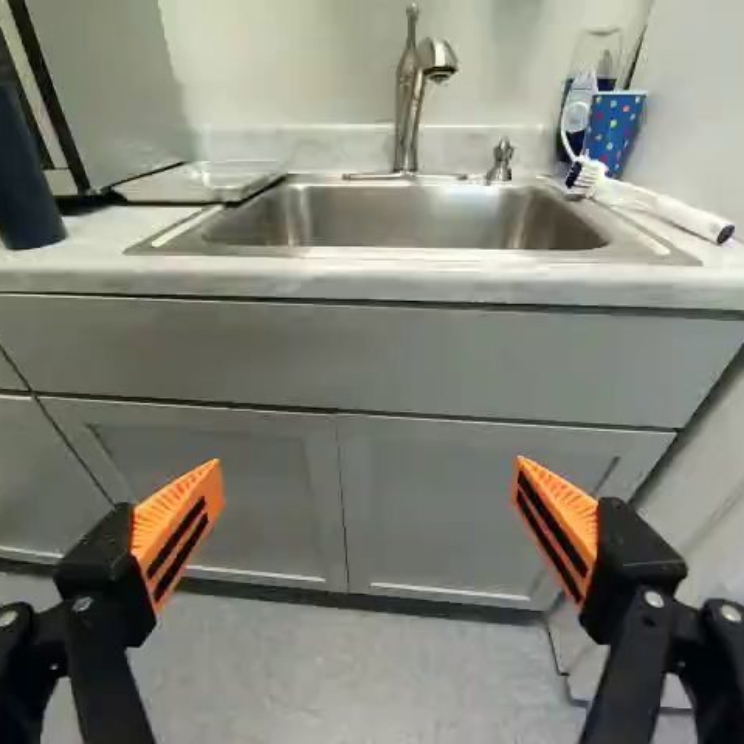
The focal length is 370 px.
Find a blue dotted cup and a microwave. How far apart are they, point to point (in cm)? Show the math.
Blue dotted cup: at (617, 109), depth ≈ 61.5 cm
Microwave: at (87, 62), depth ≈ 52.7 cm
Offset in the image plane ≈ 83.7 cm
Depth offset = 61.5 − 52.7 = 8.8 cm
Total distance = √(offset in the image plane² + depth offset²) = √(83.7² + 8.8²) = 84.2 cm
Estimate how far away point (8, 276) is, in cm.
42.0
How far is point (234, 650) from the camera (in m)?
0.811
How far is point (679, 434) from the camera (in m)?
0.497
